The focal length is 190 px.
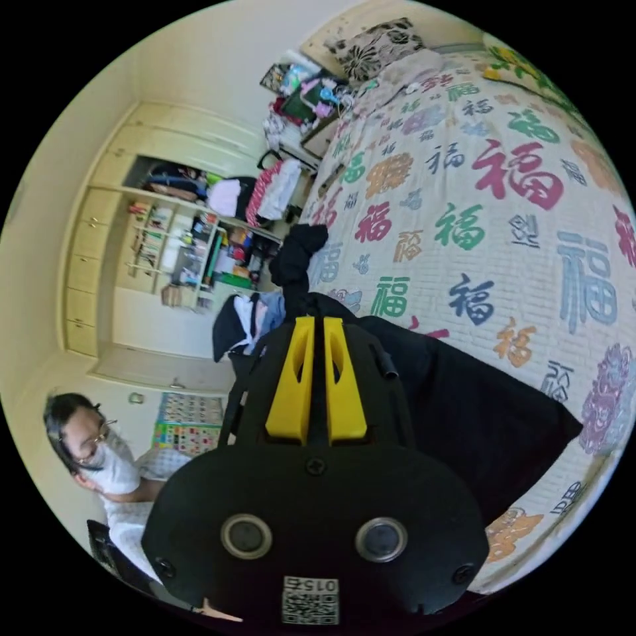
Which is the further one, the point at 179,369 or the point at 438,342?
the point at 179,369

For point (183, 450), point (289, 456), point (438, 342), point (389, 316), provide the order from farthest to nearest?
point (183, 450), point (389, 316), point (438, 342), point (289, 456)

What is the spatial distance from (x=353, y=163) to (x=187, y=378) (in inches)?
108.07

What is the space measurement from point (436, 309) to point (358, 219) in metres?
0.375

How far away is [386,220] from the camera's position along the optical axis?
42.5cm

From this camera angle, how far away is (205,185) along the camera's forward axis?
1.622 meters

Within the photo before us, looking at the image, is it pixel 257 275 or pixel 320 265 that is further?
pixel 257 275

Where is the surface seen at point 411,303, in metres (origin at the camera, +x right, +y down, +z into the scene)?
(0.182, -0.040, 0.344)

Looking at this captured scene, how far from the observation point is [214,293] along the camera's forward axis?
6.981 ft

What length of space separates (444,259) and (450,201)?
13.8 cm

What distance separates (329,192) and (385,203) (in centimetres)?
37.2

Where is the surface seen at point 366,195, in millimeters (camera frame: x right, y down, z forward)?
(148, -408, 504)

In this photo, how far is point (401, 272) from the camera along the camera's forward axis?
0.372 m

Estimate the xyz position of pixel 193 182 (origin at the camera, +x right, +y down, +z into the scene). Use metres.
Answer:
(-1.458, -1.625, 1.494)

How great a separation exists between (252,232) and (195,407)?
2132 mm

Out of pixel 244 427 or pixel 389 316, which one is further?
pixel 389 316

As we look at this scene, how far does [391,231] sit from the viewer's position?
0.410 meters

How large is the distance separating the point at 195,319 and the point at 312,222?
8.222ft

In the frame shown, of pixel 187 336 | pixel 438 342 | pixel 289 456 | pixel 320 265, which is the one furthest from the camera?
pixel 187 336

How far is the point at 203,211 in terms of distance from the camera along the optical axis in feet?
5.660

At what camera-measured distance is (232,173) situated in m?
1.606

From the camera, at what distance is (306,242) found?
2.067ft

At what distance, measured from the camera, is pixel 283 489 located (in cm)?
3.8
